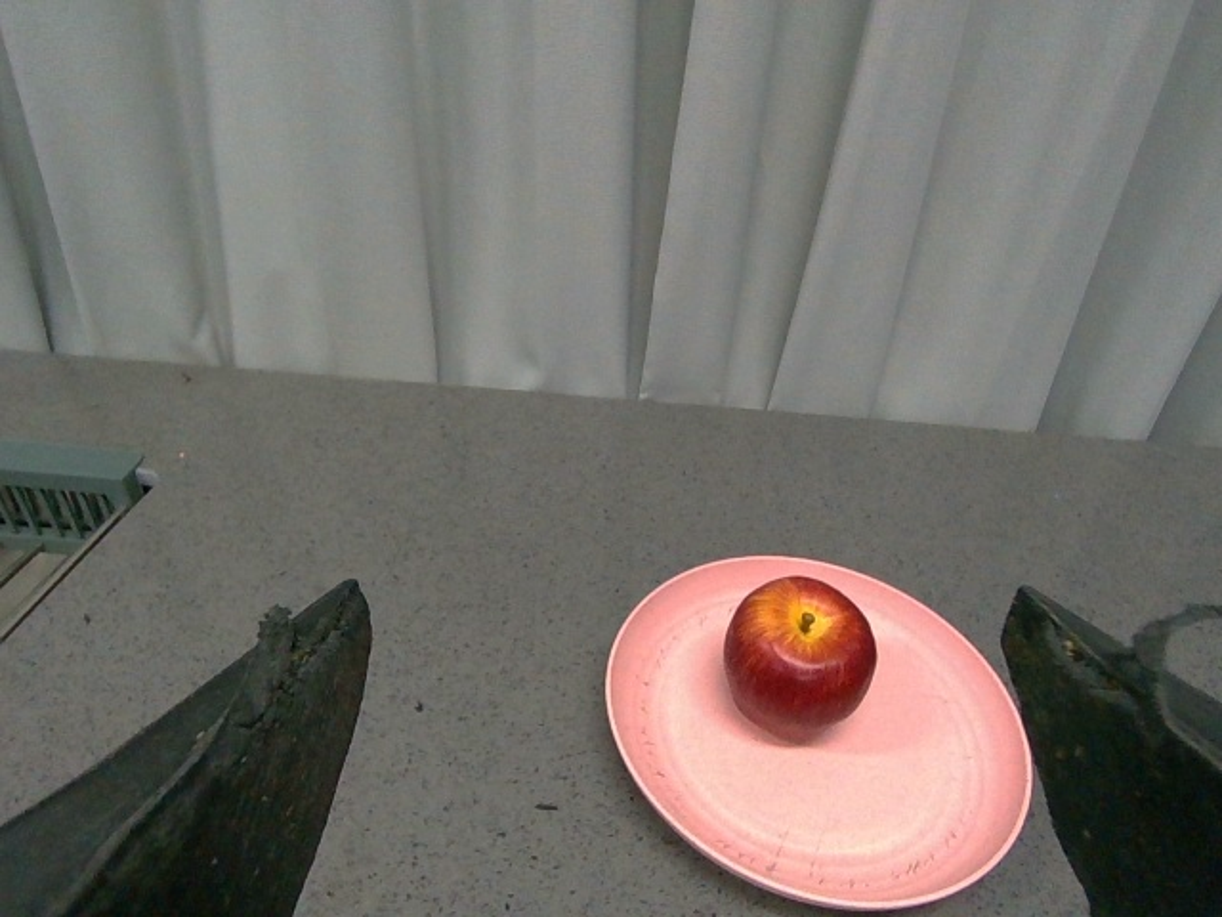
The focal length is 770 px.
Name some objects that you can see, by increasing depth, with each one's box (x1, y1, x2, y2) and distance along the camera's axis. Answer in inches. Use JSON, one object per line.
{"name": "red apple", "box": [724, 575, 876, 743], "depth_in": 15.1}
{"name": "pink plate", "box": [605, 556, 1033, 909], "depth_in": 15.2}
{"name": "green plastic crate", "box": [0, 439, 143, 554], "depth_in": 23.7}
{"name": "white curtain", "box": [0, 0, 1222, 445], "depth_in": 24.9}

